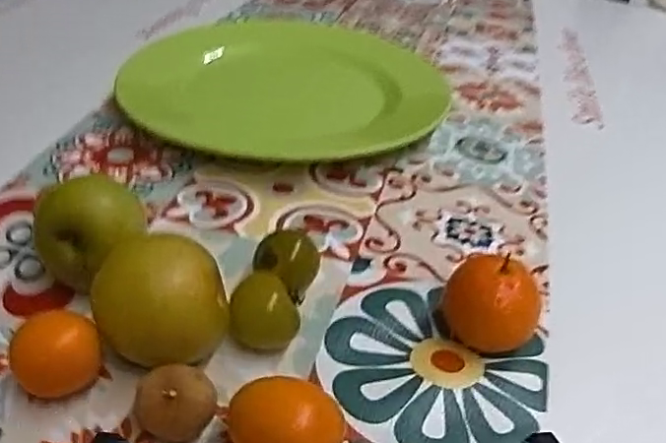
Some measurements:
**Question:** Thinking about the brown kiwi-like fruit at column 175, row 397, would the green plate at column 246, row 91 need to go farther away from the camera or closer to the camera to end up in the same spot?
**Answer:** closer

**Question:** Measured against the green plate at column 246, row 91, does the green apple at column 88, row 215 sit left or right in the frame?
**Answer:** left

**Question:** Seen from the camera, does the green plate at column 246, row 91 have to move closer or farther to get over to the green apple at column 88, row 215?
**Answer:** closer

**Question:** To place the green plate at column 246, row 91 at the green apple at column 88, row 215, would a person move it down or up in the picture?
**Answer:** down

